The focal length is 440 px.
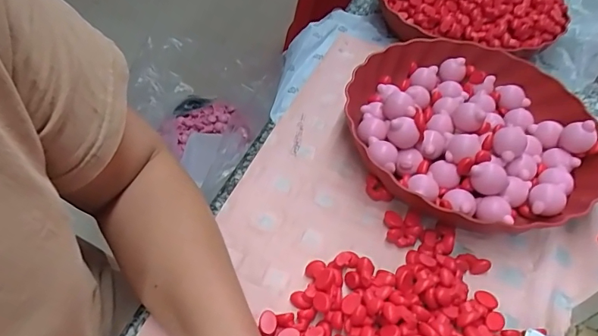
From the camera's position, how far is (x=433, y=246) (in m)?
0.377

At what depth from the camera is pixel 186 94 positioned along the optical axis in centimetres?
140.4

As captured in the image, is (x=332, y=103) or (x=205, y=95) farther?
(x=205, y=95)

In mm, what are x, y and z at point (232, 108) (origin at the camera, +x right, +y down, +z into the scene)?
(-196, -173, 1292)

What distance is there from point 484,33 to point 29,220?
0.493 m

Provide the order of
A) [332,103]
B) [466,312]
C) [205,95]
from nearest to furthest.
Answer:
1. [466,312]
2. [332,103]
3. [205,95]

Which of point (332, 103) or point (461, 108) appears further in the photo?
point (332, 103)

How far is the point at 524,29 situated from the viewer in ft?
1.705

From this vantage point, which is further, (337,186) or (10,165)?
(337,186)

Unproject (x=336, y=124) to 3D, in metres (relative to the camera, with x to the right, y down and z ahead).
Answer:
(0.039, -0.047, 0.471)

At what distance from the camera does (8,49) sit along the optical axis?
0.669ft

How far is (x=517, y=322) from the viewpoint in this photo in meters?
0.353

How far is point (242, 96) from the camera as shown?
1.292m

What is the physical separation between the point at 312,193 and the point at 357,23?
292 mm

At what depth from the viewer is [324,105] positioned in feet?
1.594

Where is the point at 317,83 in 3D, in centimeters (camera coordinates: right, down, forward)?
(2.2, -9.7, 51.1)

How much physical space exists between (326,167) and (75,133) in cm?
24.1

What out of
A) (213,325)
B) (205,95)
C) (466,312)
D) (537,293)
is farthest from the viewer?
(205,95)

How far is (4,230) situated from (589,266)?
438 millimetres

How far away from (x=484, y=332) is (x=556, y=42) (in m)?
0.390

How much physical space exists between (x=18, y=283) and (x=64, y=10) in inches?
6.78

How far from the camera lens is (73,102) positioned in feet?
0.820

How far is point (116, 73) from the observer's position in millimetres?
298
